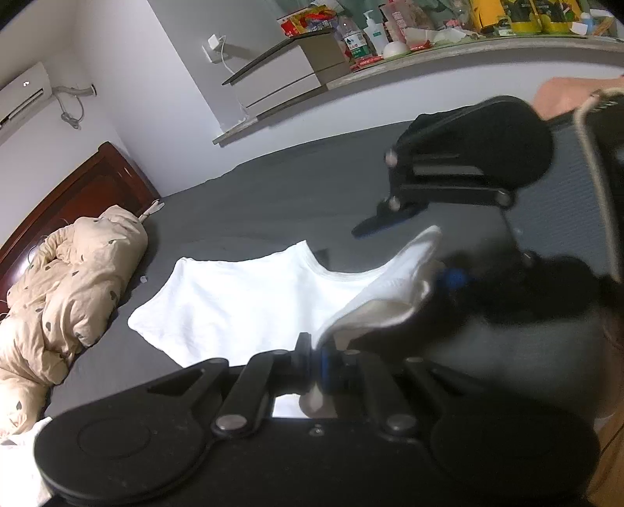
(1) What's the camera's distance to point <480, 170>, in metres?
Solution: about 0.116 metres
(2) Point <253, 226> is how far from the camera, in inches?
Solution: about 20.8 inches
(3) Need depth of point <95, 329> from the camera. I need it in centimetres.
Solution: about 51.6 centimetres
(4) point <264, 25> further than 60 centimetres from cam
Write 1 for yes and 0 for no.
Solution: 1
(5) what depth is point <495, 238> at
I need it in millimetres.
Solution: about 241 millimetres
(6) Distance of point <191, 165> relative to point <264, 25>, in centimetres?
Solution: about 75.6 centimetres
